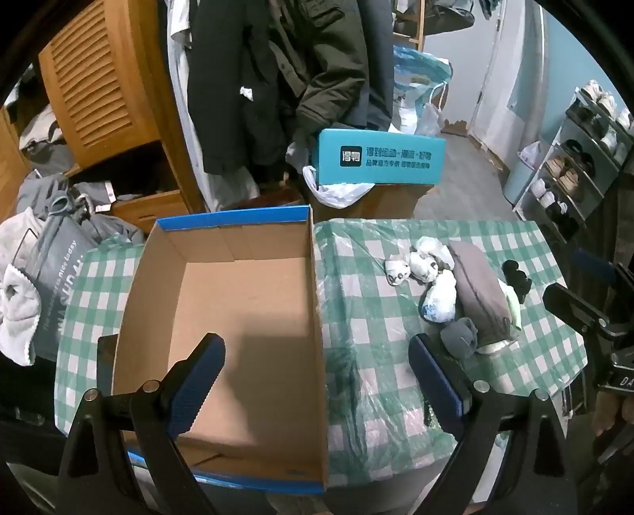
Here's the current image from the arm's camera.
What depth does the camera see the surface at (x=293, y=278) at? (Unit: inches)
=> It's about 14.5 in away.
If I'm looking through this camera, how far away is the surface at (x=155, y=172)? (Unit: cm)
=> Depth: 90.6 cm.
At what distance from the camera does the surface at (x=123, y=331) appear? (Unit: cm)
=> Maybe 20.8 cm.
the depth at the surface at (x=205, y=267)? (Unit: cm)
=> That's 37.5 cm.
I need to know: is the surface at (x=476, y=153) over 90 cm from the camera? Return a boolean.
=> true
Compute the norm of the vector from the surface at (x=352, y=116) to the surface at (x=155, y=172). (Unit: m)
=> Estimated: 0.941 m.
